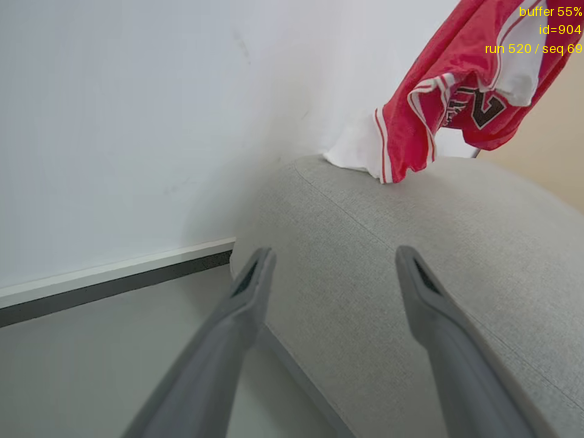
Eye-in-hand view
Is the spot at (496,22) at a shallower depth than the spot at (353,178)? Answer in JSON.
{"estimate": true}
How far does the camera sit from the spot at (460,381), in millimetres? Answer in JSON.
{"estimate_mm": 56}
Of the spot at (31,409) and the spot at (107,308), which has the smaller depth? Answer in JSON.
{"estimate": "spot at (31,409)"}
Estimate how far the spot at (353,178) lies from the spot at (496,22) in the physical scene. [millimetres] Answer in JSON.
{"estimate_mm": 230}
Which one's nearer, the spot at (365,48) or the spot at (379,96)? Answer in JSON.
{"estimate": "spot at (365,48)"}
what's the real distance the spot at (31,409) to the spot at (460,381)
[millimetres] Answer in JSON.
{"estimate_mm": 523}
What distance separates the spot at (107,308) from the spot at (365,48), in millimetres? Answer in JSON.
{"estimate_mm": 663}
